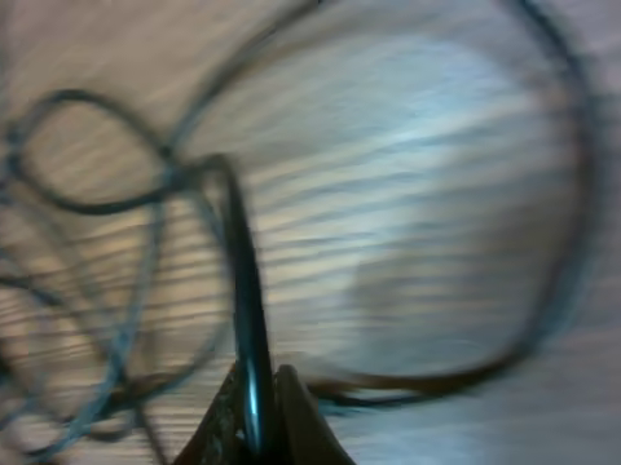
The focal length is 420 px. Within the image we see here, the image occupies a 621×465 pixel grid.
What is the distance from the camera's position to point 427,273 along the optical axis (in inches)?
5.78

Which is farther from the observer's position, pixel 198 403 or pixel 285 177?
pixel 198 403

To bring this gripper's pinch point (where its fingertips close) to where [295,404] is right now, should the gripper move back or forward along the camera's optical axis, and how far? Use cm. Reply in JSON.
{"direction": "back", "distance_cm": 2.3}

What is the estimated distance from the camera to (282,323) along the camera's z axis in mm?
166

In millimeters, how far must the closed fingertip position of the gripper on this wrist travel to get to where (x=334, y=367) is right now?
71

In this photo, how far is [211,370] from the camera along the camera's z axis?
17.9 centimetres

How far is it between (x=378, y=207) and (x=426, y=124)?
31mm

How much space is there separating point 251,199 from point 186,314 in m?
0.060

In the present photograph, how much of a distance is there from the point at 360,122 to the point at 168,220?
3.55 inches

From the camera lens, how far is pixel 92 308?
7.76 inches

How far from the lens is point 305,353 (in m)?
0.164

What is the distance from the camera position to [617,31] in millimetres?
123

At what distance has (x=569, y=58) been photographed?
5.01 inches

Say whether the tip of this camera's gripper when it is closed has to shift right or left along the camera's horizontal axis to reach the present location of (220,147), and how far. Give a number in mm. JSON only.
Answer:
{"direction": "left", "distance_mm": 27}

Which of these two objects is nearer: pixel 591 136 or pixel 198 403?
pixel 591 136

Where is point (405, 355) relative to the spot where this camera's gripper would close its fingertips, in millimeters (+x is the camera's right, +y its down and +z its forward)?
(42, 9, 58)

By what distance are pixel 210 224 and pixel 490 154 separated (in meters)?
0.106

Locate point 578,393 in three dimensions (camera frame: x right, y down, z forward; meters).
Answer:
(0.083, 0.050, 0.137)

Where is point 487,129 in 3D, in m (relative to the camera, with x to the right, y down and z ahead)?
(0.055, -0.032, 0.136)

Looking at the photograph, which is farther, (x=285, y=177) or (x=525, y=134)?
(x=285, y=177)

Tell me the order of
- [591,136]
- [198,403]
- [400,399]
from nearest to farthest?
[591,136], [400,399], [198,403]

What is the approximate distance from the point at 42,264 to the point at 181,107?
0.115 meters

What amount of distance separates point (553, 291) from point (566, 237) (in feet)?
0.056

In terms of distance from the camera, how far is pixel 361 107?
0.482 ft

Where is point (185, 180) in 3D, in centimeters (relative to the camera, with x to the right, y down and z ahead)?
(-5.2, -2.2, 17.2)

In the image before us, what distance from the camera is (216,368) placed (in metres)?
0.178

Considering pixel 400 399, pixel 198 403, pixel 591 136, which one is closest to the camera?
pixel 591 136
